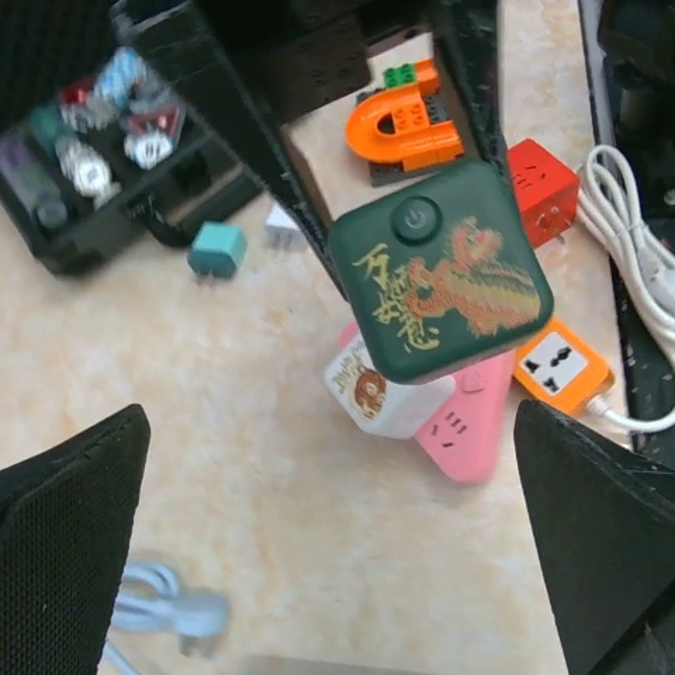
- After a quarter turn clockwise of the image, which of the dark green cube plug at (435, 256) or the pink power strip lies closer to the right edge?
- the dark green cube plug
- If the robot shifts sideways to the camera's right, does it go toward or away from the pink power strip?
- toward
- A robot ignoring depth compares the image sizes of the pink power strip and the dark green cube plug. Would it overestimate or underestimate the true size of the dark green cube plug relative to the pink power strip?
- overestimate
